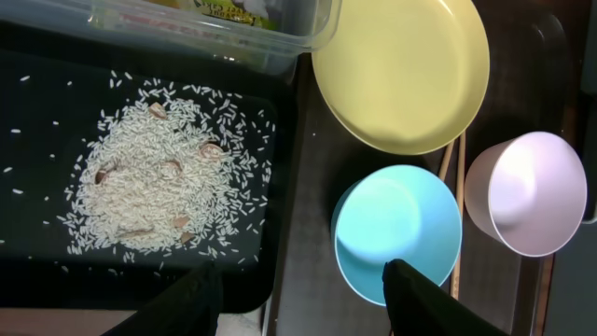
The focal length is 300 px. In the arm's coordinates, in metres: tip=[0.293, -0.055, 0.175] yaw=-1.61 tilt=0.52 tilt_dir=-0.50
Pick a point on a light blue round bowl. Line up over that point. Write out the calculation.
Light blue round bowl: pixel (396, 220)
Spot straight below the gripper: (249, 206)
Gap right in the picture ≈ 0.145 m
Gap up in the picture ≈ -0.016 m
Picture right, in the arm's axes = (cos(yaw), sin(yaw)) = (cos(-1.61), sin(-1.61)) = (-0.039, -0.999)
Picture up, in the arm's axes = (-sin(yaw), cos(yaw)) = (0.999, -0.039)
Move = gap right × picture right + gap up × picture up = 0.145 × (-0.039, -0.999) + (-0.016) × (0.999, -0.039) = (-0.022, -0.144) m
New position = tip + move = (0.293, -0.055) + (-0.022, -0.144) = (0.271, -0.199) m
Distance to move = √((-0.022)² + (-0.144)²) = 0.146 m
Lined up before moving (within 0.02 m)? 0.146 ≥ 0.02, so no
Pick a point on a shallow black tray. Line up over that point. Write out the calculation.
Shallow black tray: pixel (54, 57)
Spot straight below the gripper: (249, 206)
Gap right in the picture ≈ -0.151 m
Gap up in the picture ≈ 0.117 m
Picture right, in the arm's axes = (cos(yaw), sin(yaw)) = (cos(-1.61), sin(-1.61)) = (-0.039, -0.999)
Picture up, in the arm's axes = (-sin(yaw), cos(yaw)) = (0.999, -0.039)
Move = gap right × picture right + gap up × picture up = -0.151 × (-0.039, -0.999) + 0.117 × (0.999, -0.039) = (0.123, 0.146) m
New position = tip + move = (0.293, -0.055) + (0.123, 0.146) = (0.416, 0.091) m
Distance to move = √(0.123² + 0.146²) = 0.191 m
Lined up before moving (within 0.02 m)? 0.191 ≥ 0.02, so no
